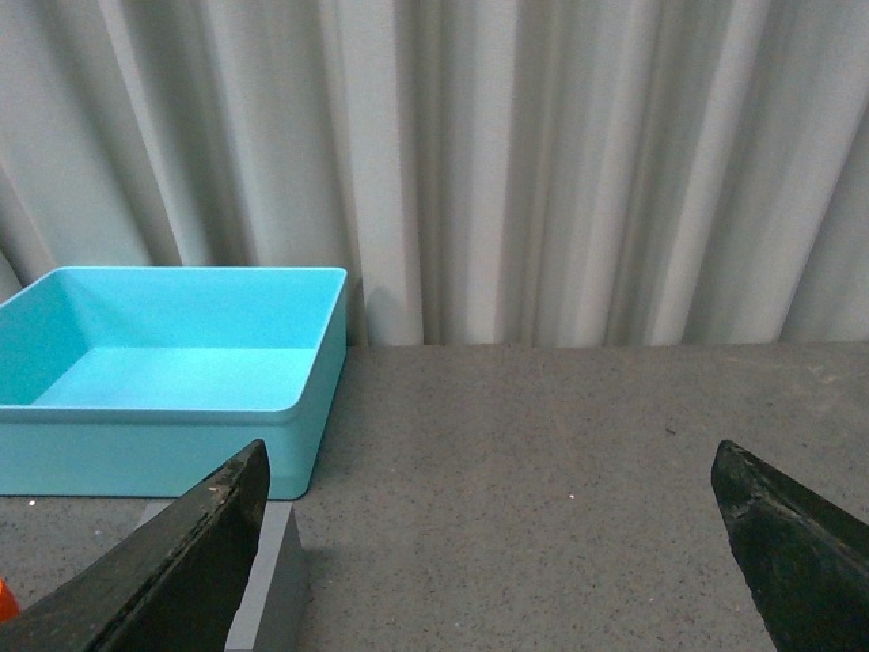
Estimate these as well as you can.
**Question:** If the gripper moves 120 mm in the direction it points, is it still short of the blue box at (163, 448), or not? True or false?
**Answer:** true

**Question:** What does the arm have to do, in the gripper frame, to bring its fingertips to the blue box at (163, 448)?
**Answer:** 213 mm to the left, 207 mm down, 228 mm forward

